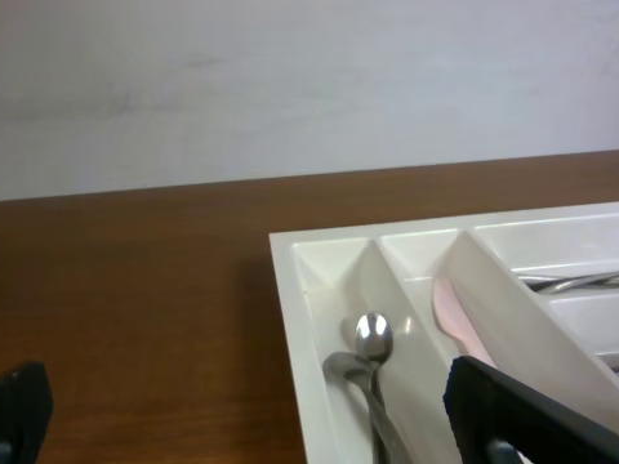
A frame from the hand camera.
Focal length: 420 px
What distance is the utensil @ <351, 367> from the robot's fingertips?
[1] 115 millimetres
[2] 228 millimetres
[2] 228 millimetres
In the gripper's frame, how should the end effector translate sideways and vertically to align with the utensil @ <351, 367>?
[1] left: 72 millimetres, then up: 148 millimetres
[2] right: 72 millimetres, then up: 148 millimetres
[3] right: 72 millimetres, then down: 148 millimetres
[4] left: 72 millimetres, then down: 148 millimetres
[3] right: 72 millimetres, then down: 148 millimetres
